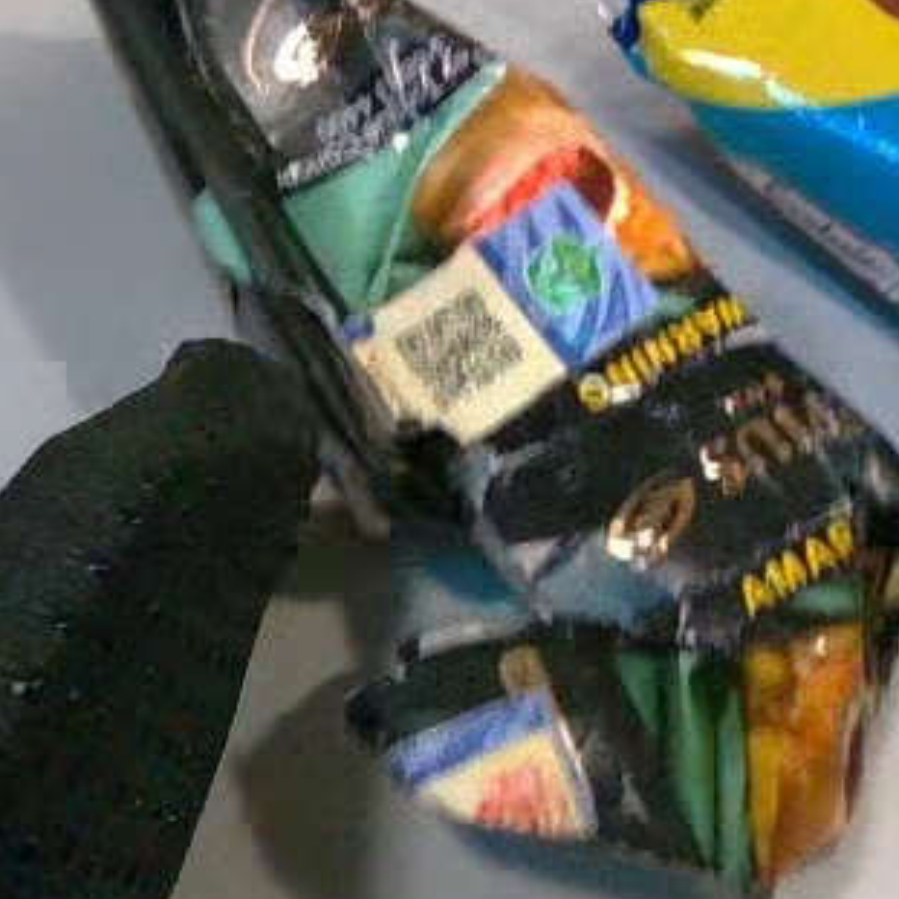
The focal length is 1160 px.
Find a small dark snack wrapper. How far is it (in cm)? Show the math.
Pixel: (542, 385)
Endpoints: (111, 40), (842, 829)
Apparent size = sqrt((842 - 111)^2 + (829 - 40)^2) = 1076 px
Actual size: about 11.0 cm
Distance from the camera = focal length * actual size / apparent size = 1160 * 11.0 / 1076 = 11.9 cm
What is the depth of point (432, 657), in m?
0.102
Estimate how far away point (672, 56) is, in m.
0.159
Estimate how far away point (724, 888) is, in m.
0.111
